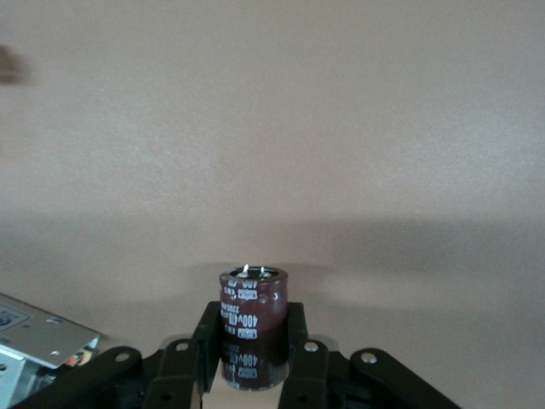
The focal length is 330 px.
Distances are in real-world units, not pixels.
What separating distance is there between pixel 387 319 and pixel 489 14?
0.600ft

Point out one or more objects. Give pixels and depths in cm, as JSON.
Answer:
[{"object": "dark maroon capacitor", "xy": [254, 299], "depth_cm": 12.9}]

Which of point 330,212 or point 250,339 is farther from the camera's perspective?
point 330,212

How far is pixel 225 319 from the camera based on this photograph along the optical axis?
0.14 metres

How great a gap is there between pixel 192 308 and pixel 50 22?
0.18 meters

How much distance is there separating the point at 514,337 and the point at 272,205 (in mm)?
162

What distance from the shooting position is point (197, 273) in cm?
19.2

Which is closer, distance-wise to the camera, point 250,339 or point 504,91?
point 250,339

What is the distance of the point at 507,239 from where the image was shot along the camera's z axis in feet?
0.62

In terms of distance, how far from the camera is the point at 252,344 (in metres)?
0.13

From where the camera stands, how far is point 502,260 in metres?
0.19

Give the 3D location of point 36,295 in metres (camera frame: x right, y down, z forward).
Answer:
(-0.141, 0.052, 0.193)

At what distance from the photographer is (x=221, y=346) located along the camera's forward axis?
0.463 feet

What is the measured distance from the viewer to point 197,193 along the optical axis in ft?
0.62

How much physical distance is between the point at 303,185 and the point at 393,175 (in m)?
0.05

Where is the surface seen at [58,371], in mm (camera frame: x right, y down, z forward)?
(-115, 87, 174)

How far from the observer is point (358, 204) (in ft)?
0.62
